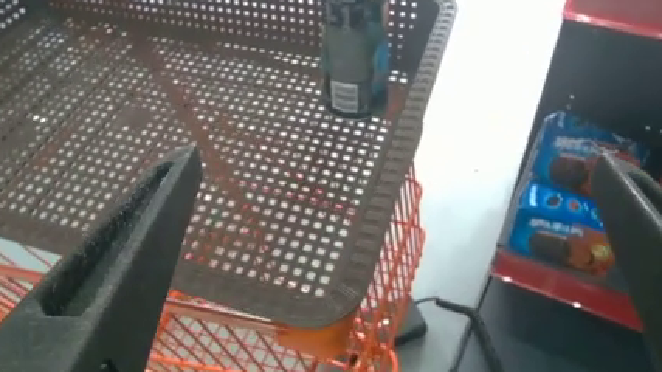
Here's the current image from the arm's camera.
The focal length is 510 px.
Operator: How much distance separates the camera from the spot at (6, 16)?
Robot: about 602 millimetres
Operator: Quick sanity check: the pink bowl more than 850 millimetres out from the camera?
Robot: not found
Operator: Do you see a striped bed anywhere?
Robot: no
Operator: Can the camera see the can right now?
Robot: yes
